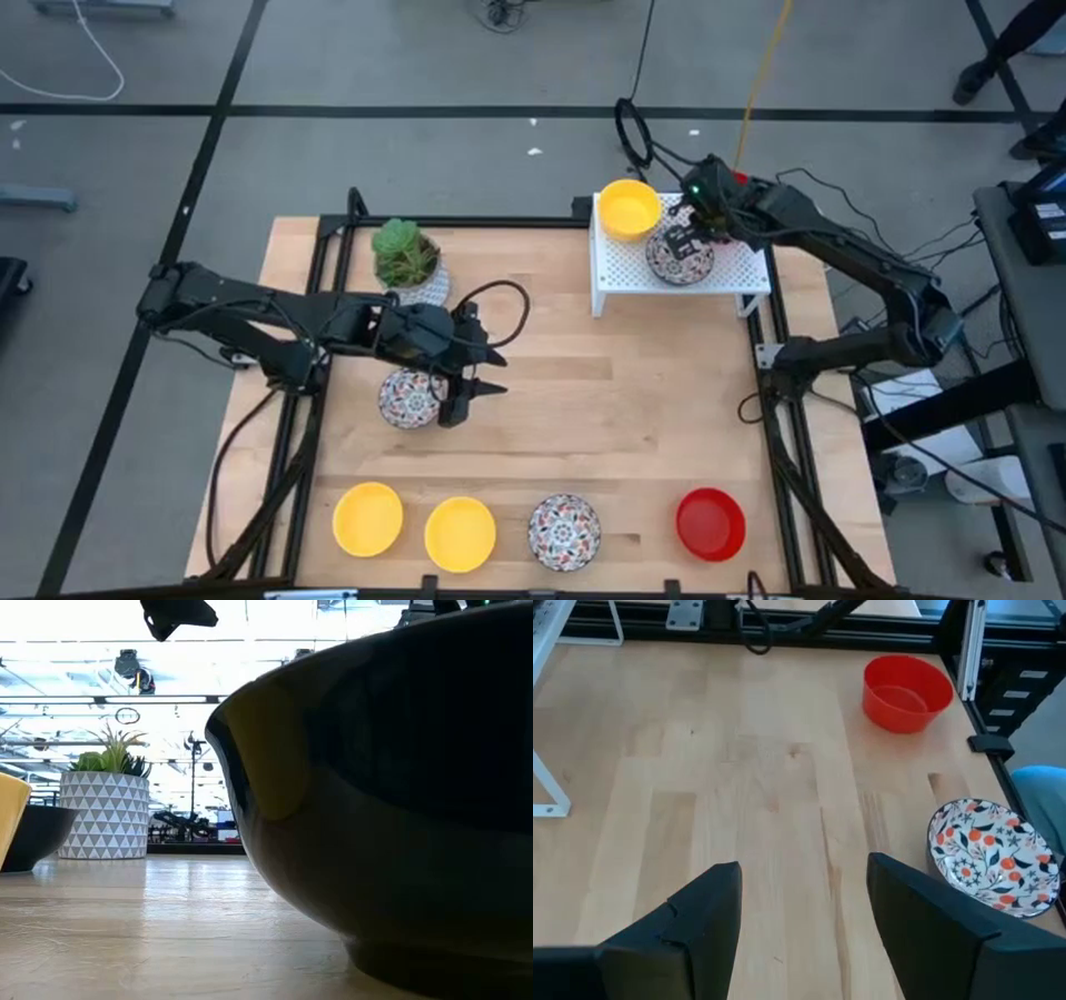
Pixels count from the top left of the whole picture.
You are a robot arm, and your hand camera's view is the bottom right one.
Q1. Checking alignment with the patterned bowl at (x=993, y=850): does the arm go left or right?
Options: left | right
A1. right

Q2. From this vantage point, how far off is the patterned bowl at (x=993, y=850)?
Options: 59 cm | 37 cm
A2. 37 cm

